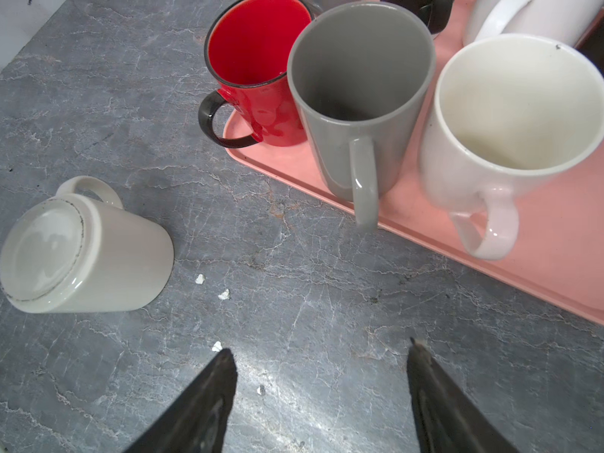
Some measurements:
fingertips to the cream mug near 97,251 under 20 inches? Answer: yes
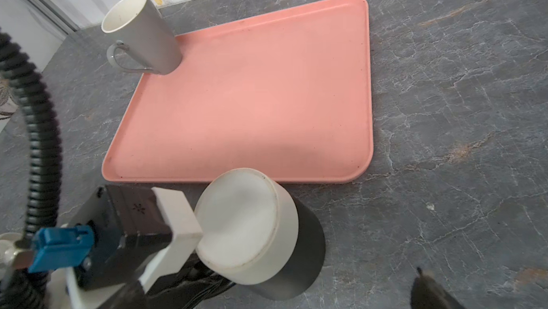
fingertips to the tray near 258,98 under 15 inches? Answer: yes
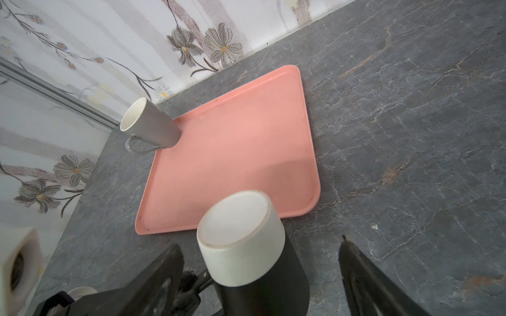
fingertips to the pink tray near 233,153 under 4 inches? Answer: no
